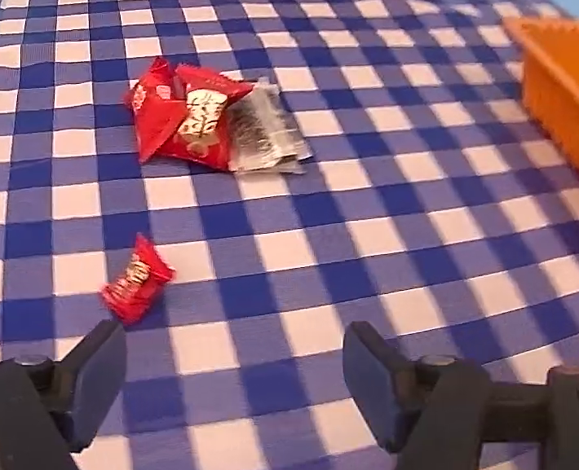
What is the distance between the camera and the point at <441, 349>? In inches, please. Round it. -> 12 in.
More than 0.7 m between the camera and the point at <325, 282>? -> No.
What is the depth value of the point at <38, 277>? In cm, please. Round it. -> 30 cm.
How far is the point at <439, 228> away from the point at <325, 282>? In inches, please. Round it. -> 3 in.
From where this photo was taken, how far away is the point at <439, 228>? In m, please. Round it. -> 0.37 m.
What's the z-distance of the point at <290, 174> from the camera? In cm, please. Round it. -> 38 cm.
